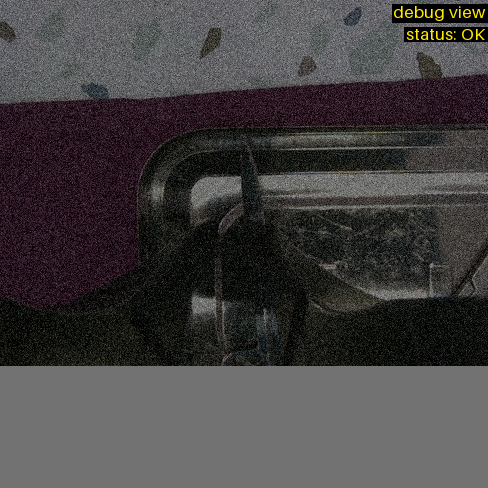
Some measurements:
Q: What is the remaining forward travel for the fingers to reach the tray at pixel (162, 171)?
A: about 2.5 centimetres
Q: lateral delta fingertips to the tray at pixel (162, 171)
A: left 3.6 centimetres
